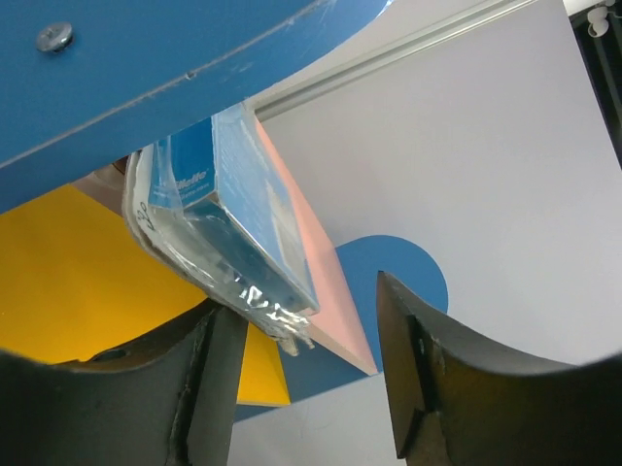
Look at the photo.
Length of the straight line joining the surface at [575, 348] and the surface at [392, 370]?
approx. 78.7 centimetres

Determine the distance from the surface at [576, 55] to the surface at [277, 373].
approx. 73.5 centimetres

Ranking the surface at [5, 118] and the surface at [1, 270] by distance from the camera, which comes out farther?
the surface at [1, 270]

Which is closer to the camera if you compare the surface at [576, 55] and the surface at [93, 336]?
the surface at [93, 336]

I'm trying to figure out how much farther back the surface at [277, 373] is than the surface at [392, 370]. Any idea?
approx. 41.0 centimetres

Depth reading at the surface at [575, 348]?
approx. 72.0 centimetres

